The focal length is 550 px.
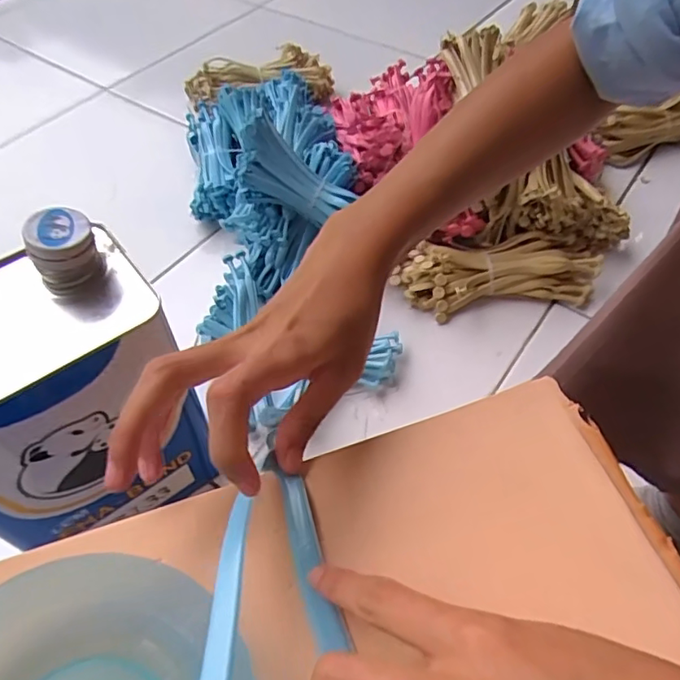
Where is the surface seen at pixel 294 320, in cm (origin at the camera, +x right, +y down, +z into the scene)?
(-2.0, -0.9, 24.3)

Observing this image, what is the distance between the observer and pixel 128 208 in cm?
96.2

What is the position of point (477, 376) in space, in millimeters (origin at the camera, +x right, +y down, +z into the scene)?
(145, 38, 587)

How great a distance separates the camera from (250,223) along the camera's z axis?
0.62m

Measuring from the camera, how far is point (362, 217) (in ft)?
0.92

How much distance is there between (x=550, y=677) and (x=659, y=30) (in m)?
0.28

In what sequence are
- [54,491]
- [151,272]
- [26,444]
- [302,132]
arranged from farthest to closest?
1. [151,272]
2. [302,132]
3. [54,491]
4. [26,444]

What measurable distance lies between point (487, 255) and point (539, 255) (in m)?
0.06

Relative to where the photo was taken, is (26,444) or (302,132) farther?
(302,132)

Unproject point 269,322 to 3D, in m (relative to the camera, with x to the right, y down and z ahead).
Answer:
(-0.031, -0.008, 0.247)

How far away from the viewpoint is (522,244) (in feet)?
2.07

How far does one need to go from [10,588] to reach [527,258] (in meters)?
0.56

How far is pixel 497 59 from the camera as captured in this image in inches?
23.63

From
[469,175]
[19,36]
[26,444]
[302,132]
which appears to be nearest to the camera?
[469,175]

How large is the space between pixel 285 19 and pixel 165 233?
0.51 metres

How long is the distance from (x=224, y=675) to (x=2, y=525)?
269 millimetres

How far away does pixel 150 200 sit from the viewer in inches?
37.84

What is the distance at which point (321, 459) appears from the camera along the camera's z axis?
26.9 cm

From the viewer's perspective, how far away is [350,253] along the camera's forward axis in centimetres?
26.6

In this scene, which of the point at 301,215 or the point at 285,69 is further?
the point at 285,69

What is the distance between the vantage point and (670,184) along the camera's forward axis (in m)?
0.73

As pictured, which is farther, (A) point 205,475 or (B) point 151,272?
(B) point 151,272

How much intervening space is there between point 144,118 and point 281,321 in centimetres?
73.7
